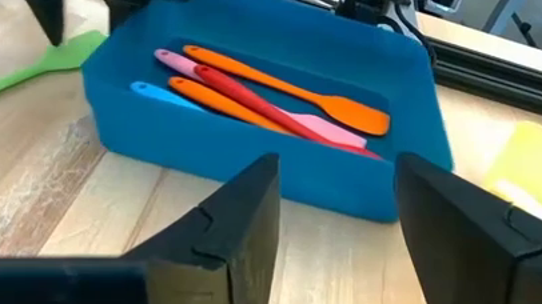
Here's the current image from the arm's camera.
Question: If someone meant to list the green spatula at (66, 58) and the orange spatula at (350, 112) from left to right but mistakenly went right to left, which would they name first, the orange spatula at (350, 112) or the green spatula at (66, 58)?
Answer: the orange spatula

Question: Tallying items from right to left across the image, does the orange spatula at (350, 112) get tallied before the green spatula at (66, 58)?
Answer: yes

